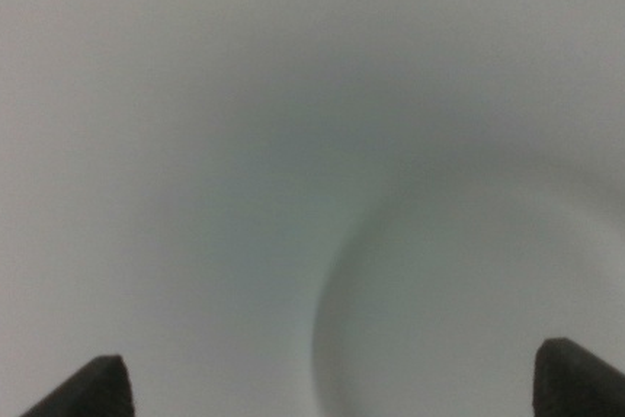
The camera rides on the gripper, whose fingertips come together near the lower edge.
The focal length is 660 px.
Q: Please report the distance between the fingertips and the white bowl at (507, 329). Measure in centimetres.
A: 22.8 centimeters away.
